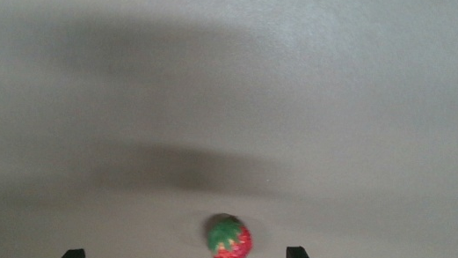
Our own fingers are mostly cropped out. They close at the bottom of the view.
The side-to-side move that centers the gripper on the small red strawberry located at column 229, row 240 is 25 mm to the right.
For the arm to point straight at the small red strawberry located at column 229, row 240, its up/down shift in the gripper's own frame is 24 mm down.
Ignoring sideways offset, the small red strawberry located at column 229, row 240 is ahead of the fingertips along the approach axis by 69 mm.
